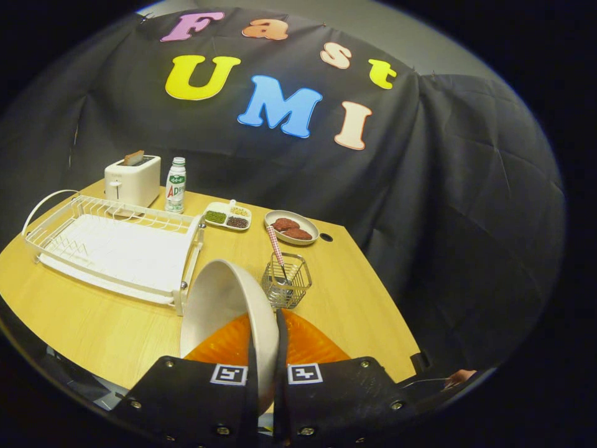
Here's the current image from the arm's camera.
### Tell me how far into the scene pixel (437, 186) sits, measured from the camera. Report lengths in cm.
approx. 81.1 centimeters

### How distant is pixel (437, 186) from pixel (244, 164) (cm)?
approx. 92.7 centimeters

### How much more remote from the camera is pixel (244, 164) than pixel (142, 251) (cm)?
approx. 50.3 centimeters

